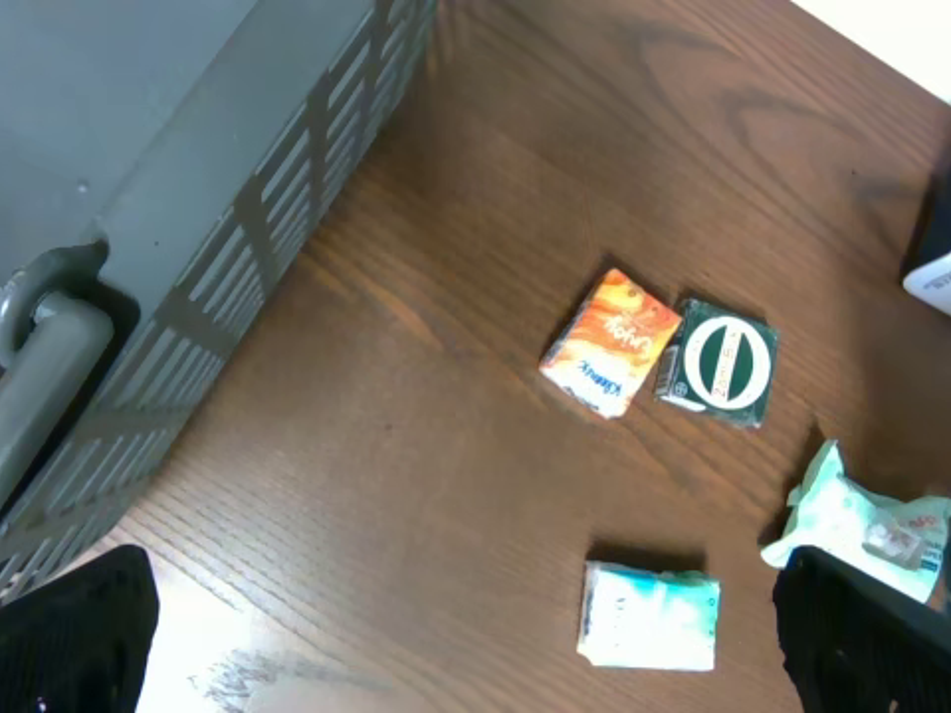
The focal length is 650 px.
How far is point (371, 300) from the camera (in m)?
0.381
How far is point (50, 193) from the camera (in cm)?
34.2
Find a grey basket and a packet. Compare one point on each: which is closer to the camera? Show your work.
Grey basket: pixel (238, 167), depth ~ 11.0 cm
Packet: pixel (599, 363), depth ~ 36.7 cm
Depths: 11.0 < 36.7
Closer: grey basket
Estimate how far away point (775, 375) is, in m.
0.419
